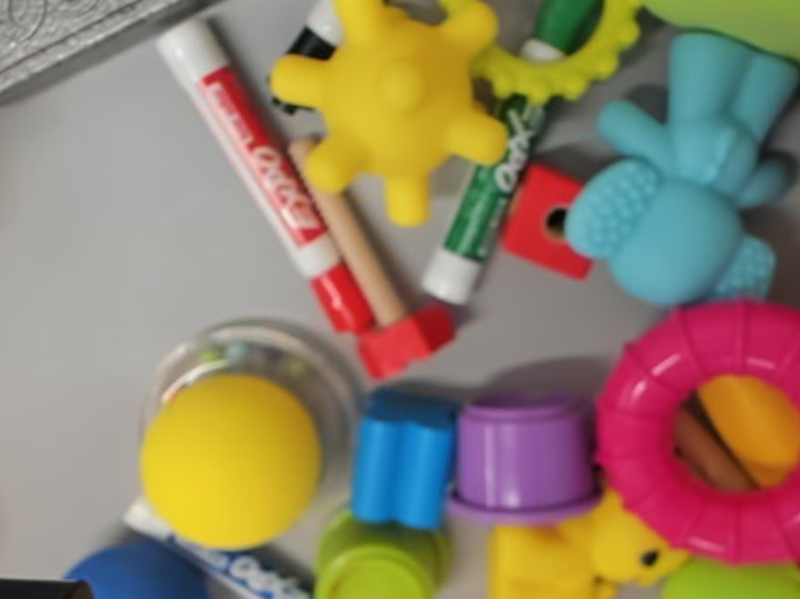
Question: Horizontal direction for moving the yellow duck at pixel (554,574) to the yellow ball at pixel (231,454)? (left/right)
Answer: Left.

Question: Which direction, right or left, would a robot push the yellow ball to get it to the purple cup?
Answer: Right.

Question: Is the yellow ball too wide for the jaws at an opening of 40 mm?
Answer: Yes.

